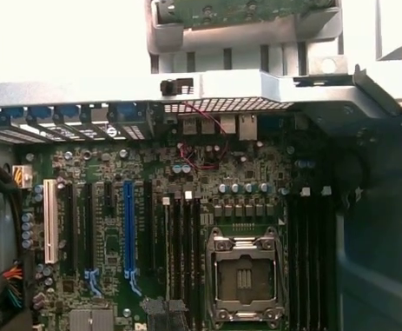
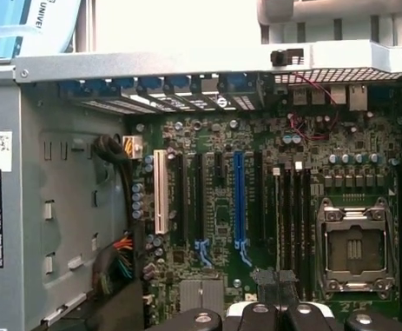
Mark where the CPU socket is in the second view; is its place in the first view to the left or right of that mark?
left
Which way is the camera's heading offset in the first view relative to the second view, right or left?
right
